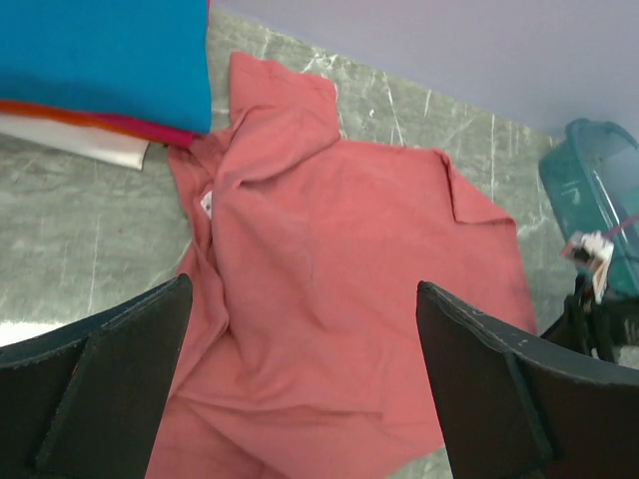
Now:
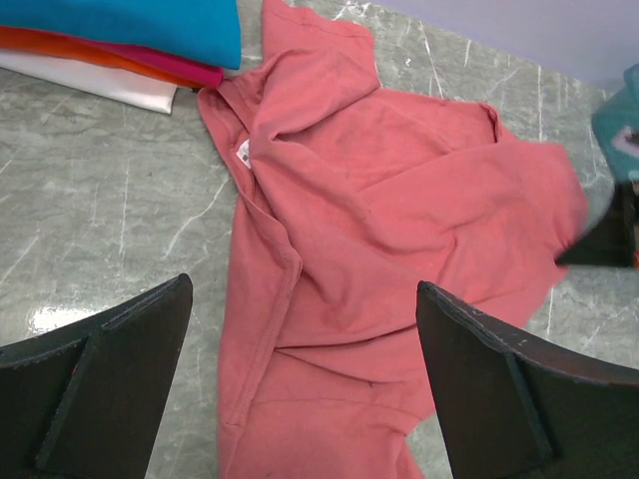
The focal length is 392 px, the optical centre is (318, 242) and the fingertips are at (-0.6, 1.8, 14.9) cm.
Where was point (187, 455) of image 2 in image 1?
out of view
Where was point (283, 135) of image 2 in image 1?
[247, 183]
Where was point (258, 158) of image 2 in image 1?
[219, 205]
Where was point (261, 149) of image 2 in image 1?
[223, 196]
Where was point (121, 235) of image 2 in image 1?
[90, 292]
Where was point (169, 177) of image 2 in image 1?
[138, 232]
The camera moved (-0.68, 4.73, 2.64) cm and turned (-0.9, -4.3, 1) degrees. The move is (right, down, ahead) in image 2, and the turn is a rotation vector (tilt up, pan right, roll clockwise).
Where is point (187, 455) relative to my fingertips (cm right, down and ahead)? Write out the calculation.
Same point in image 1: out of view, so can't triangulate
Depth by eye ≈ 29.2 cm
Right of the camera ≈ -9.9 cm
Down from the camera ≈ 16.1 cm
From the fingertips = (right, down, depth) − fingertips = (-9.9, 16.1, 29.2) − (-0.6, 1.8, 14.9) = (-9.3, 14.3, 14.3) cm
If I closed now, would that point be between the fingertips? no
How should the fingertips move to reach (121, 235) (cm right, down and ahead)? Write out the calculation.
Same point in image 1: (90, 292)
Lens distortion: small
Without the rotation = (90, 292) rotated by (0.9, 4.3, -1) degrees = (129, 287)
Parallax in y = 287 − 235 = 52 px
Pixels from centre = 287 − 242 = 45 px
Depth = (focal length × move down − pixels from centre × move ahead) ÷ parallax = (392 × 4.73 − 45 × 2.64) ÷ 52 = (1854.16 − 118.8) ÷ 52 = 1735.36 ÷ 52 = 33.4 cm
Right of the camera ≈ -17.0 cm
Down from the camera ≈ -0.6 cm
From the fingertips = (right, down, depth) − fingertips = (-17.0, -0.6, 33.4) − (-0.6, 1.8, 14.9) = (-16.4, -2.4, 18.5) cm
If I closed now, would that point be between the fingertips? no
